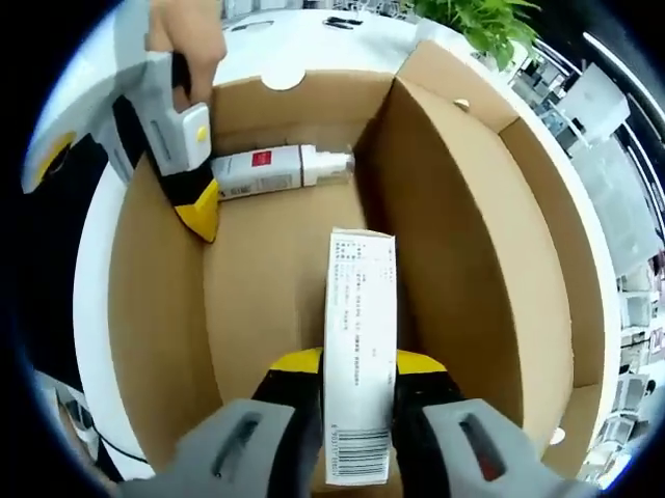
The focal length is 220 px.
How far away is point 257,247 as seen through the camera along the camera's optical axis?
6.04 inches

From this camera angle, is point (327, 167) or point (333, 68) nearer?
point (333, 68)

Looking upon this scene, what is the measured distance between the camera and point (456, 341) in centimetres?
10.0

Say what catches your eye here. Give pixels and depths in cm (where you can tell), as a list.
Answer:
- green plant [478,26]
- white bottle [270,168]: 14.5 cm
- narrow white carton [362,311]: 8.6 cm
- brown cardboard shoe box [156,311]

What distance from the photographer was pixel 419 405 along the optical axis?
0.061 meters

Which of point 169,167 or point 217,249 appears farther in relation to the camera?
point 217,249

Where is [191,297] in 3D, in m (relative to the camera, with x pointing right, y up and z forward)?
(-0.103, -0.030, 0.116)

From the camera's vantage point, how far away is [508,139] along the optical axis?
163 millimetres

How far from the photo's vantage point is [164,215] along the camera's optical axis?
9.1 cm

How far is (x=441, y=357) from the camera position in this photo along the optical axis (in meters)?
0.113

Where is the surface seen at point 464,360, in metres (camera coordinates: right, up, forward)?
(0.061, -0.057, 0.093)

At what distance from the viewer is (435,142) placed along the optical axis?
3.90 inches

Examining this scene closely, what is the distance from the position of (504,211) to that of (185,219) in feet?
0.608

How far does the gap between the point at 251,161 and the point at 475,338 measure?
0.182 metres

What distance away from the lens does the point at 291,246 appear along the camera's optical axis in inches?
6.20

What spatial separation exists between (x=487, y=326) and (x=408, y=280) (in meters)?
0.072

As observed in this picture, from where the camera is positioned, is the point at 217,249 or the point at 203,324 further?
the point at 217,249
